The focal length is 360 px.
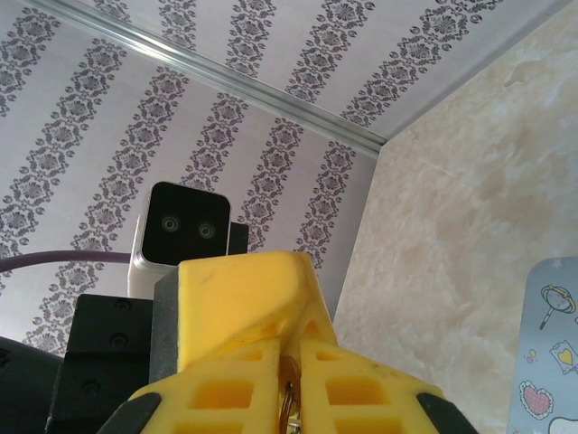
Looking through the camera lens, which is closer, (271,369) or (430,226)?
(271,369)

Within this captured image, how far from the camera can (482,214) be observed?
0.389 metres

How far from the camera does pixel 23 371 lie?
6.77 inches

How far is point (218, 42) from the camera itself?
2.256 ft

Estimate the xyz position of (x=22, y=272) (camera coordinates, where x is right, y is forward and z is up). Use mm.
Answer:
(-475, 625, -92)

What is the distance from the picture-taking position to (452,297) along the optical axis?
387 mm

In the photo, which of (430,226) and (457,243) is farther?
(430,226)

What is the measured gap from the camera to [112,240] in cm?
66.9

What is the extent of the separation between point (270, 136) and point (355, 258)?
32.2 cm

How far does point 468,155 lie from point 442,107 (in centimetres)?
15.6

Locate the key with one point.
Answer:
(291,400)

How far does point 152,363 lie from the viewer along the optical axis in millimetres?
112

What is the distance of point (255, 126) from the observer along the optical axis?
30.71 inches

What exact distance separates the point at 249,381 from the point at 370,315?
509 mm

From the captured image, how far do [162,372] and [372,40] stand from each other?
60.0cm

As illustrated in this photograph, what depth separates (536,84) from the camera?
0.382m

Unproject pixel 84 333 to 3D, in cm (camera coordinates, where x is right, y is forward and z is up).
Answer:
(-7.6, 13.0, -4.2)

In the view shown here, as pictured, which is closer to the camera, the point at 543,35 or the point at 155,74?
the point at 543,35
